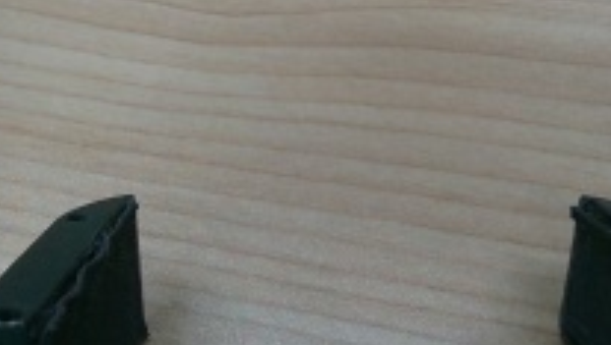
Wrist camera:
Please compute the straight-line distance between the surface at 402,33 and the surface at 7,69. Use m. Round it. Return JSON.
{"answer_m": 0.08}
Distance of the surface at 588,92 relative to the surface at 352,308? Use m. Round it. Return JSON.
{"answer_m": 0.07}
depth from camera for the surface at 101,98
Use m. Round it. Return JSON.
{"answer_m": 0.13}
camera to the surface at 275,25 distance pls
Use m. Round it. Return JSON.
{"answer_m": 0.14}
Which is nearer in depth, the surface at 588,92 or the surface at 352,308? Return JSON.
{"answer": "surface at 352,308"}
